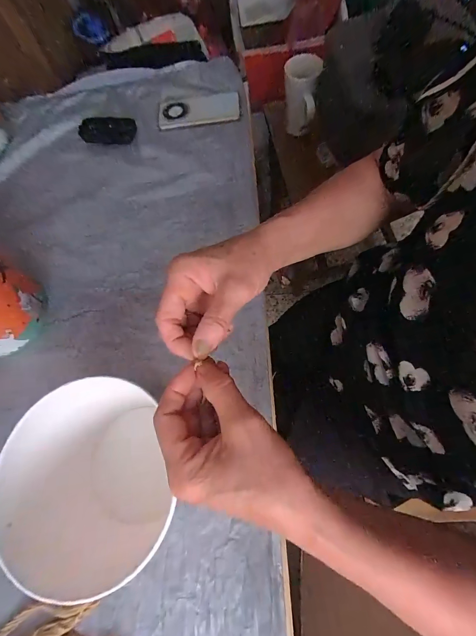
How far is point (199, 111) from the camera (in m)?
0.574
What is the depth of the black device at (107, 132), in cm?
55.8
